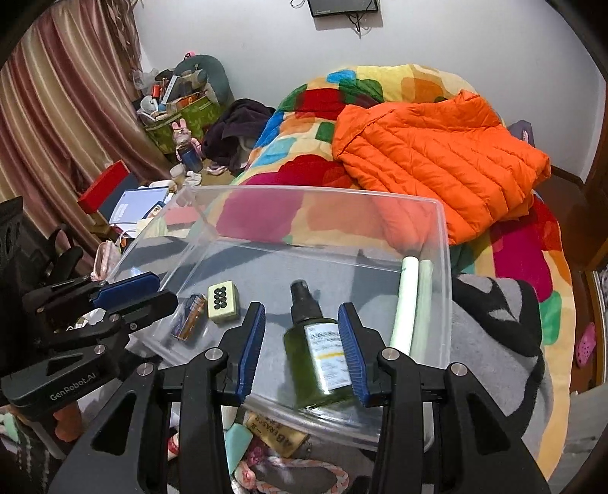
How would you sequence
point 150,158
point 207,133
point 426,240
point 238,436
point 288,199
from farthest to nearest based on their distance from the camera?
point 150,158 → point 207,133 → point 288,199 → point 426,240 → point 238,436

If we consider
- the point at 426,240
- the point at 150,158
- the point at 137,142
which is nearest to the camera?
the point at 426,240

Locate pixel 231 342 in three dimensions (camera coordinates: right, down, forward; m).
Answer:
(-0.027, 0.035, 0.085)

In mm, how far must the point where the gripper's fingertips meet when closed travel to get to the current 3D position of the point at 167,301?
89

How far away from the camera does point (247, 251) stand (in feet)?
0.839

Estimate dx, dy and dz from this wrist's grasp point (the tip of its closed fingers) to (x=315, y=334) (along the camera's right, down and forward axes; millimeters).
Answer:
(9, 12, 3)

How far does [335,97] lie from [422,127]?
0.334 m

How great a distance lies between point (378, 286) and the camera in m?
0.197

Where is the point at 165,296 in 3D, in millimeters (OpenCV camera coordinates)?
(-88, 29, 136)

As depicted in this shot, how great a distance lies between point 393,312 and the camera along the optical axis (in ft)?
0.583

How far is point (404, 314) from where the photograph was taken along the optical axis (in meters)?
0.161

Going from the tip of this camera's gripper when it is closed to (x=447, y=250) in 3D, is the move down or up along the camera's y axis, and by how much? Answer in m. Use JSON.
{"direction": "up", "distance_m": 0.037}

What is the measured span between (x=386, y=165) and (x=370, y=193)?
0.850 ft

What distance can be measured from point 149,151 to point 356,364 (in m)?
1.995

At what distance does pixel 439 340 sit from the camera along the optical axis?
3.61 inches

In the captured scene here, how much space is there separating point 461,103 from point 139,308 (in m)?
0.609

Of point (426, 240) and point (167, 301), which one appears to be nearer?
point (167, 301)

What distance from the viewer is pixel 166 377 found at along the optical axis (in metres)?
0.066

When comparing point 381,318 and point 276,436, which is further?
point 381,318

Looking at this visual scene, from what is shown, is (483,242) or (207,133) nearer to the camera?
(483,242)

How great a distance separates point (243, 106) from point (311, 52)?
0.783 m

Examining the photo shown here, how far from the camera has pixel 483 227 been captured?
28.1cm

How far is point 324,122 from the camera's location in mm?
588

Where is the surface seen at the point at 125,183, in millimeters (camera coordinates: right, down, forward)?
(-824, -328, 856)

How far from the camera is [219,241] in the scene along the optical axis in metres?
0.278

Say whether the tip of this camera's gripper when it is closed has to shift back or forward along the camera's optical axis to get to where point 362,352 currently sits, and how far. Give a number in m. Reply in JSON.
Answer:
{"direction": "back", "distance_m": 0.050}

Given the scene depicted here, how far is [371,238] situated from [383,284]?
42 mm
